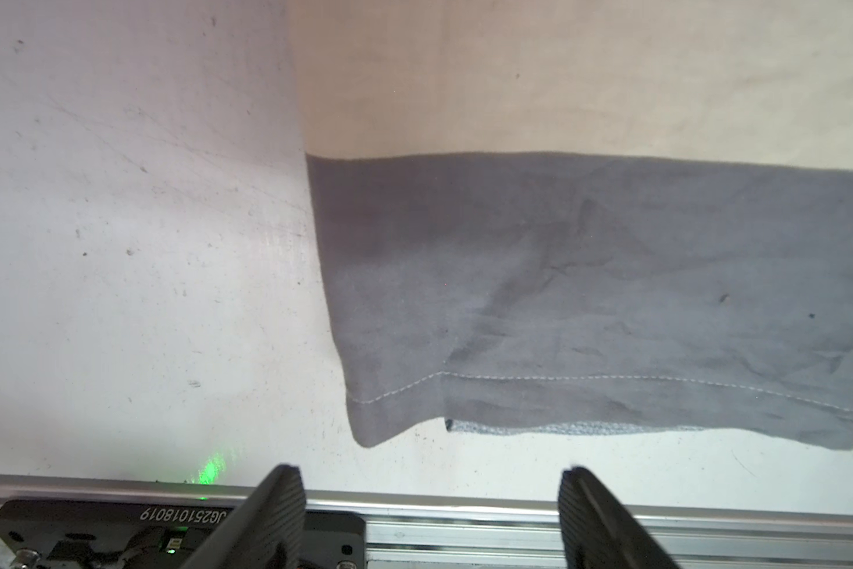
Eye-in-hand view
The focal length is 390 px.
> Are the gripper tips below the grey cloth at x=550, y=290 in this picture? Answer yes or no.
Yes
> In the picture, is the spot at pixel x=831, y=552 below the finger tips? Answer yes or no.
Yes
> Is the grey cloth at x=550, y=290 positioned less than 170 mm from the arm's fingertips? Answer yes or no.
Yes
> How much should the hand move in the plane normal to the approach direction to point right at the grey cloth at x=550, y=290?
Right 40 mm, up 25 mm
